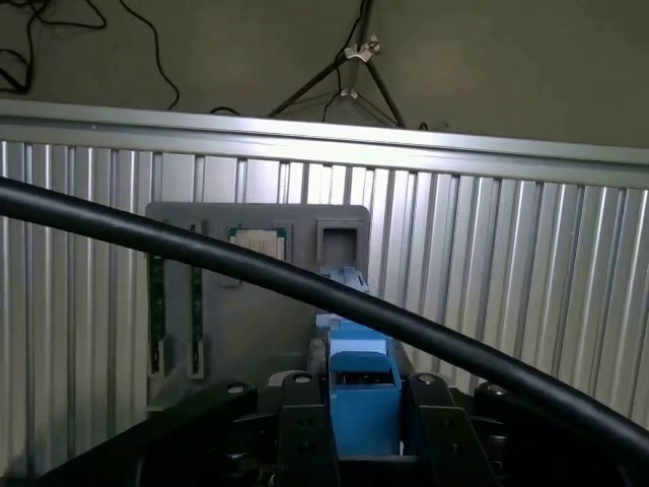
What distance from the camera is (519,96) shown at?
4.018ft

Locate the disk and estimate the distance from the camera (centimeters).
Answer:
(360, 391), 10.8 centimeters

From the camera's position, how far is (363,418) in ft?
0.360

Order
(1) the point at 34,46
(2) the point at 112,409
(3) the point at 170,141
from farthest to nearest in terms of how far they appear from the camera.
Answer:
(1) the point at 34,46 > (2) the point at 112,409 > (3) the point at 170,141

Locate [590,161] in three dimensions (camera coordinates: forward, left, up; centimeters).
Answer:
(37.6, -25.4, 8.2)

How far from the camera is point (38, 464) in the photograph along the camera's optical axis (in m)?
0.398

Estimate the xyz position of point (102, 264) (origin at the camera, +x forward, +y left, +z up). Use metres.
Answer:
(0.378, 0.211, -0.016)

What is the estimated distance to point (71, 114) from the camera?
36.1cm

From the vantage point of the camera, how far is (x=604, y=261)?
0.384 m

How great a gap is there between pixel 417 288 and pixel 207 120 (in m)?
0.252

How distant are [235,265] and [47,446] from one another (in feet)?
1.493

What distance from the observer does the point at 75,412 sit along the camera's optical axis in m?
0.394

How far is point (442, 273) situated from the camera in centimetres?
38.3

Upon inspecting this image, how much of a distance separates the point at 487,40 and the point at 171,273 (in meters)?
1.256

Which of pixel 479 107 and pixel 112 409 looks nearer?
pixel 112 409

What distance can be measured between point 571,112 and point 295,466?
57.75 inches

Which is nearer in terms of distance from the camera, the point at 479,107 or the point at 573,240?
the point at 573,240

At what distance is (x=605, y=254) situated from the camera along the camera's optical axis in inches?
15.09
